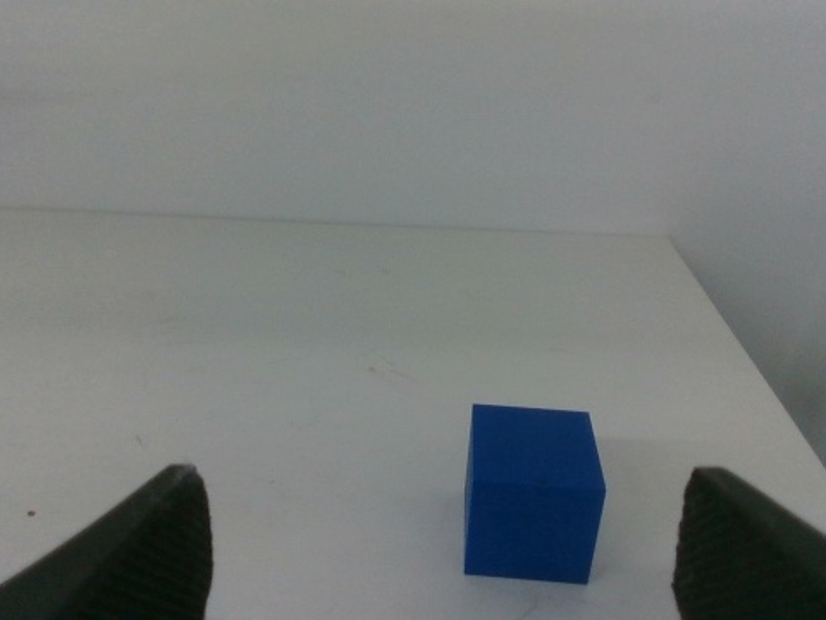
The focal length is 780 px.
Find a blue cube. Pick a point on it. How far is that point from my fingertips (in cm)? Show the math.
Where the fingertips would meet: pixel (444, 524), depth ~ 11.9 cm
Blue cube: pixel (532, 491), depth ~ 28.6 cm
Forward = object depth - fingertip depth = 28.6 - 11.9 = 16.7 cm
Right of the fingertips ~ 4.3 cm
Down from the fingertips ~ 3.3 cm
Total distance = sqrt(forward**2 + right**2 + down**2) = sqrt(16.7**2 + 4.3**2 + 3.3**2) = 17.6 cm
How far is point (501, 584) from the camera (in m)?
0.311
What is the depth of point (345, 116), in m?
0.611
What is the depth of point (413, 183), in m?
0.633
